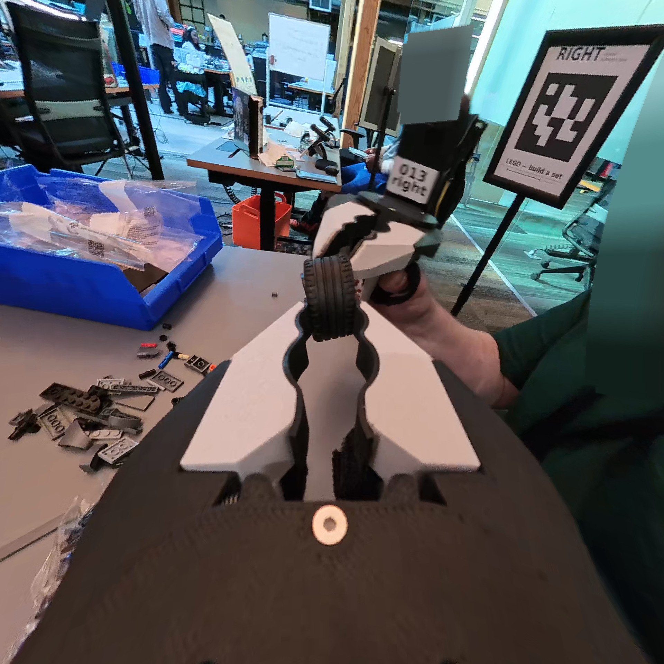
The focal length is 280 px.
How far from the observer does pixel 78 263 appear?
278mm

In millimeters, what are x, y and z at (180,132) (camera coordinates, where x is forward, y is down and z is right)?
(4208, -3006, -2285)

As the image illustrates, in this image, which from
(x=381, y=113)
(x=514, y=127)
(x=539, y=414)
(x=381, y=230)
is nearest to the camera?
(x=381, y=230)

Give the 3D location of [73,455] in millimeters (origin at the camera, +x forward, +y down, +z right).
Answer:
(241, 107, -223)

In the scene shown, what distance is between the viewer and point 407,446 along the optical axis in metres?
0.066

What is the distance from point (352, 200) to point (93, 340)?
1.113ft

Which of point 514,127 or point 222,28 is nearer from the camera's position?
point 514,127

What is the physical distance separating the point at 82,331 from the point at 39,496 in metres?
0.192

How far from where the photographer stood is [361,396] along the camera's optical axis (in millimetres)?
80

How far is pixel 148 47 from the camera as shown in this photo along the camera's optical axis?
13.232ft

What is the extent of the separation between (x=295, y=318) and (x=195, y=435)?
0.195 ft

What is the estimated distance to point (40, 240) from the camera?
0.286 metres

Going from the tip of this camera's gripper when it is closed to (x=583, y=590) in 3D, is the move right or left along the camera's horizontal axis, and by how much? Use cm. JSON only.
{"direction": "right", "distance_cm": 4.0}

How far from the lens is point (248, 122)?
4.630ft

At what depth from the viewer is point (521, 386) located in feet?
1.205

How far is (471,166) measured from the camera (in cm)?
337.6

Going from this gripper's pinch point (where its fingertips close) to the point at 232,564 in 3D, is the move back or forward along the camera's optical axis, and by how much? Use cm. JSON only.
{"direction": "back", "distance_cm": 10.7}

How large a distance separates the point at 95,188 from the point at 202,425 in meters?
0.524

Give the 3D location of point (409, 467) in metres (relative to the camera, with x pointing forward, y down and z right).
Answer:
(0.063, 0.031, 0.018)

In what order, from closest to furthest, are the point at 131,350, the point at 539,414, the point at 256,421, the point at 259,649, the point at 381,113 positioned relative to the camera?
the point at 259,649 < the point at 256,421 < the point at 539,414 < the point at 131,350 < the point at 381,113

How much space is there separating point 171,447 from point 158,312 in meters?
0.328

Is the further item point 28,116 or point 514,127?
point 28,116

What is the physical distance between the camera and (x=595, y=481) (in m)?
0.243

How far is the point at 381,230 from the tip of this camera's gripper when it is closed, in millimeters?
67

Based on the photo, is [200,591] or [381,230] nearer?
[200,591]

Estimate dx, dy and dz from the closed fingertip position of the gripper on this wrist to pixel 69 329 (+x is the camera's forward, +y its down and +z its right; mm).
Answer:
(186, 13, -318)

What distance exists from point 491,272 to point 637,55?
2.093m
